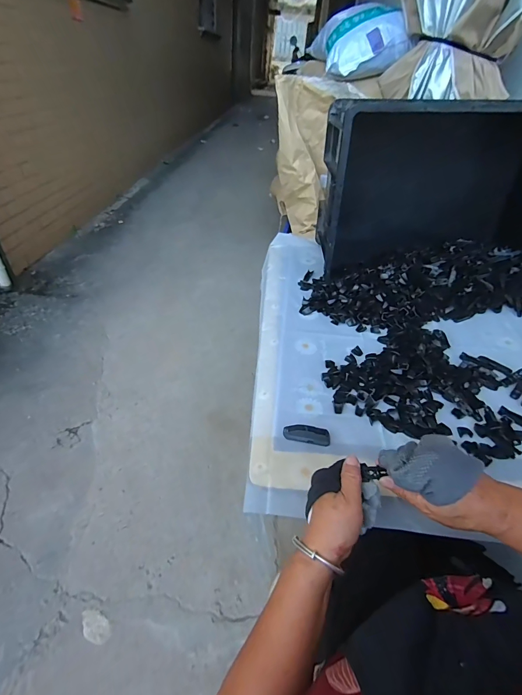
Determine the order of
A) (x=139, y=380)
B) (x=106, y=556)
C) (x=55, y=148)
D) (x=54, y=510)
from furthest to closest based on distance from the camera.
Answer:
(x=55, y=148), (x=139, y=380), (x=54, y=510), (x=106, y=556)

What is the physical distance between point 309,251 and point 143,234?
1.427 metres

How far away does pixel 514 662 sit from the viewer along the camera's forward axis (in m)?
0.225

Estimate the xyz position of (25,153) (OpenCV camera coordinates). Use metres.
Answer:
(-1.132, -0.933, 1.630)

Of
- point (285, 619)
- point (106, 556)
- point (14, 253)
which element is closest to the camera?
point (285, 619)

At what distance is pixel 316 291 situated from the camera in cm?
88.9

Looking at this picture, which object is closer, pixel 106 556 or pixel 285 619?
pixel 285 619

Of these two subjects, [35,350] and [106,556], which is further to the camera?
[35,350]

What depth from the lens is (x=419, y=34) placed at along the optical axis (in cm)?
125.7

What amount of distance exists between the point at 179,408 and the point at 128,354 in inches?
14.34

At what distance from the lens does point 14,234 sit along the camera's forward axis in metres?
1.569

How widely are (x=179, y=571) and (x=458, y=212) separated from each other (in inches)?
51.52

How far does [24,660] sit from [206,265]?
5.602 feet

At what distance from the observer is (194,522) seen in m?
0.881

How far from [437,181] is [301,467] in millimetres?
1033

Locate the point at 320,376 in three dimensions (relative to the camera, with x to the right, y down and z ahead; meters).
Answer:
(0.117, 0.058, 0.668)

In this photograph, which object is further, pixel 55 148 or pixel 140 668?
pixel 55 148

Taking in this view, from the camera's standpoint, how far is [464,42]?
3.646 ft

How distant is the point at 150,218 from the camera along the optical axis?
2.356 metres

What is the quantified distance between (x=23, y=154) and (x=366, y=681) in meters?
2.169

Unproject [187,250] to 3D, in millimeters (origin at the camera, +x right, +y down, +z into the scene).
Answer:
(-448, -599, 2077)

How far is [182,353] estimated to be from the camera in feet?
4.532

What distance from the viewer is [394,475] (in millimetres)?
350
